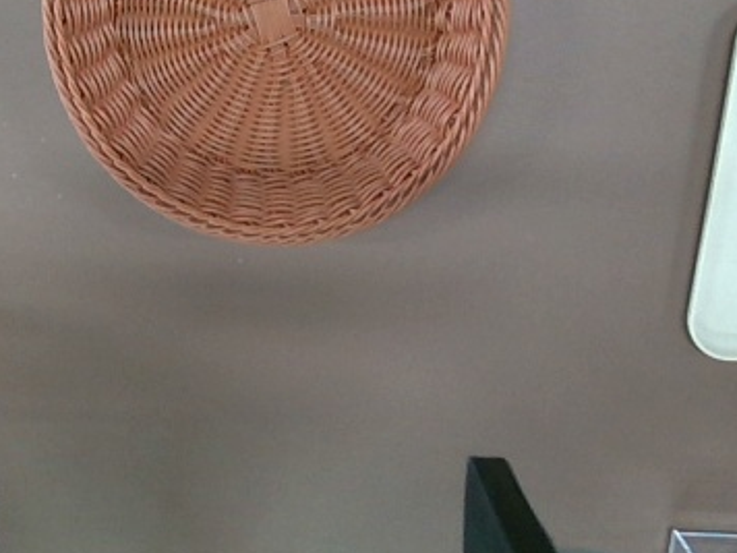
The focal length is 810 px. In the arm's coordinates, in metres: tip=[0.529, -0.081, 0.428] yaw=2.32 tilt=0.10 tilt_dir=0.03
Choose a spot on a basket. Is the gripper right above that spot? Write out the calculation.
Basket: pixel (278, 3)
Going straight down, the gripper lands at: (312, 146)
Error right in the picture ≈ -0.022 m
Error up in the picture ≈ 0.098 m
Picture right, in the arm's axes = (cos(yaw), sin(yaw)) = (cos(2.32), sin(2.32)) = (-0.681, 0.732)
Picture up, in the arm's axes = (-sin(yaw), cos(yaw)) = (-0.732, -0.681)
Move = error right × picture right + error up × picture up = -0.022 × (-0.681, 0.732) + 0.098 × (-0.732, -0.681) = (-0.057, -0.083) m
Target = tip + move = (0.529, -0.081) + (-0.057, -0.083) = (0.472, -0.164) m
Length of the move = √((-0.057)² + (-0.083)²) = 0.101 m
Lined up (within 0.02 m)? 0.101 ≥ 0.02, so no
